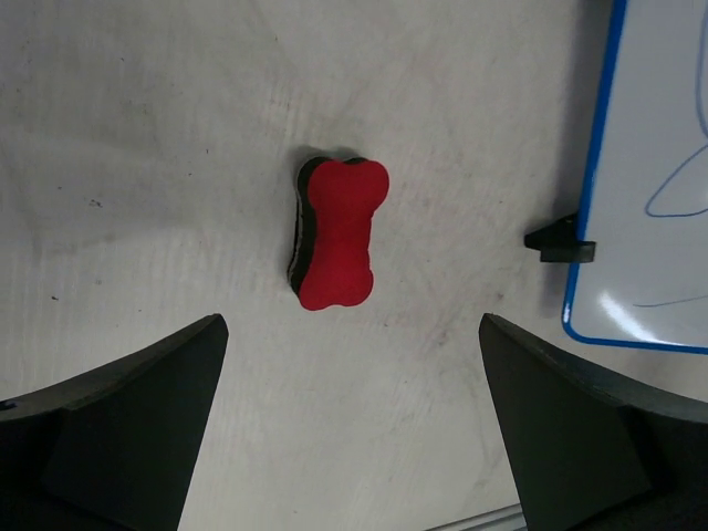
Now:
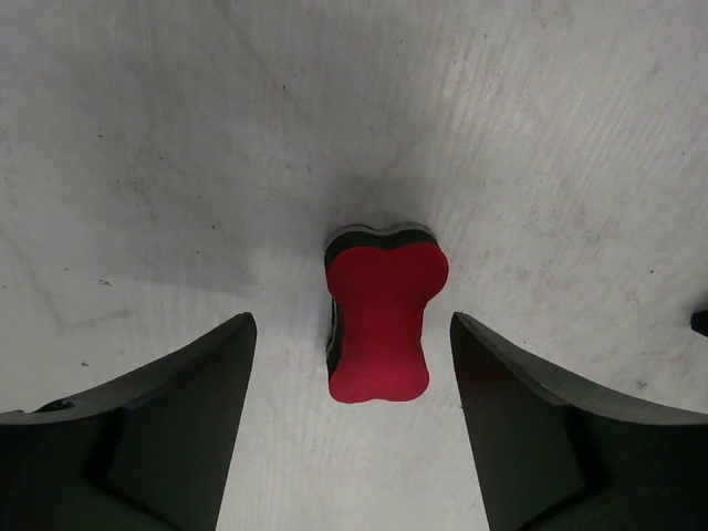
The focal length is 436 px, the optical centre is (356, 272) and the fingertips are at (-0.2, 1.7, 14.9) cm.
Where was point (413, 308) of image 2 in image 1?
[364, 217]
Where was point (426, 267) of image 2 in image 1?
[375, 181]
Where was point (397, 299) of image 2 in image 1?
[354, 209]
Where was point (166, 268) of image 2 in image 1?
[159, 189]
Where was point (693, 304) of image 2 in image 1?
[523, 228]
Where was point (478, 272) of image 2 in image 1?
[399, 199]
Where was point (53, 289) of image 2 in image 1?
[40, 210]
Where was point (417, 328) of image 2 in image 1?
[366, 236]
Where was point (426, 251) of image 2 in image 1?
[375, 168]
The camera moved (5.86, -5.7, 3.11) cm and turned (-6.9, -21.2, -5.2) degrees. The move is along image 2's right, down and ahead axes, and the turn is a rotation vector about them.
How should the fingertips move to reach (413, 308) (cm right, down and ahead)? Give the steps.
Same point in image 1: (364, 217)
Lens distortion: small
Without the rotation = (364, 217) rotated by (6.9, 21.2, 5.2) degrees = (545, 164)
Shift in y = 164 − 308 = -144 px
Pixels from centre = 164 − 272 = -108 px
Depth = (focal length × move down − pixels from centre × move ahead) ÷ shift = (436 × (-5.7) − (-108) × 3.11) ÷ (-144) = (-2485.2 − (-335.88)) ÷ (-144) = -2149.32 ÷ (-144) = 14.9 cm
Right of the camera = (x − centre x) × depth ÷ focal length = (413 − 356) × 14.9 ÷ 436 = 1.9 cm
Down from the camera = (y − centre y) × depth ÷ focal length = (308 − 272) × 14.9 ÷ 436 = 1.2 cm
From the fingertips = (right, down, depth) − fingertips = (1.9, 1.2, 14.9) − (-0.2, 1.7, 14.9) = (2.1, -0.5, 0.0) cm
Between the fingers? maybe
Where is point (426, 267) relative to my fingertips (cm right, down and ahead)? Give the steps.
Same point in image 1: (375, 181)
Lens distortion: small
Without the rotation = (375, 181) rotated by (6.9, 21.2, 5.2) degrees = (564, 123)
Shift in y = 123 − 267 = -144 px
Pixels from centre = 123 − 272 = -149 px
Depth = (focal length × move down − pixels from centre × move ahead) ÷ shift = (436 × (-5.7) − (-149) × 3.11) ÷ (-144) = (-2485.2 − (-463.39)) ÷ (-144) = -2021.81 ÷ (-144) = 14.0 cm
Right of the camera = (x − centre x) × depth ÷ focal length = (426 − 356) × 14.0 ÷ 436 = 2.2 cm
Down from the camera = (y − centre y) × depth ÷ focal length = (267 − 272) × 14.0 ÷ 436 = -0.2 cm
From the fingertips = (right, down, depth) − fingertips = (2.2, -0.2, 14.0) − (-0.2, 1.7, 14.9) = (2.4, -1.9, -0.9) cm
Between the fingers? no
